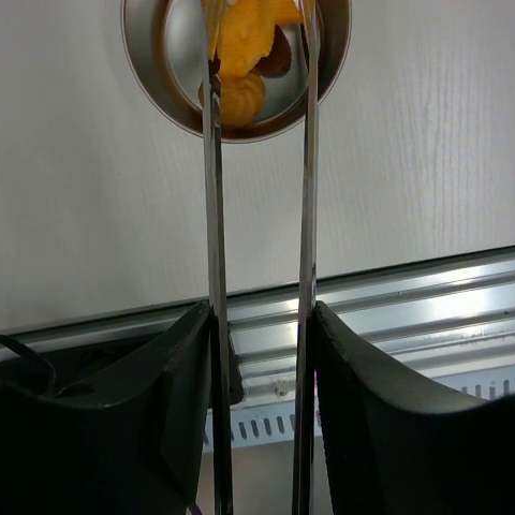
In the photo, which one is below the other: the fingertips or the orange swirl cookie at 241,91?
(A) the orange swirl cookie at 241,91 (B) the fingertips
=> B
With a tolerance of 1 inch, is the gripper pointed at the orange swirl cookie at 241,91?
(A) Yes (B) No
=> A
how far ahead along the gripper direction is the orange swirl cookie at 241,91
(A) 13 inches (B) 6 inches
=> B
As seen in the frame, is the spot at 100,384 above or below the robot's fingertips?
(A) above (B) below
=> B
